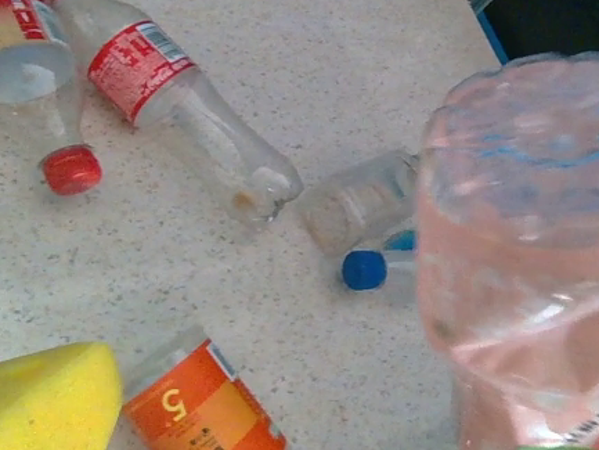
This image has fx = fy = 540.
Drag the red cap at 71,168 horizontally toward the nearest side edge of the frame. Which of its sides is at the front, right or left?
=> Left.
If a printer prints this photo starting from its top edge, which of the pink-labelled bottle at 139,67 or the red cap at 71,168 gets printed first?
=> The pink-labelled bottle.
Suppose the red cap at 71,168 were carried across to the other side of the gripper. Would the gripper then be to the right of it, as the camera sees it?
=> No.
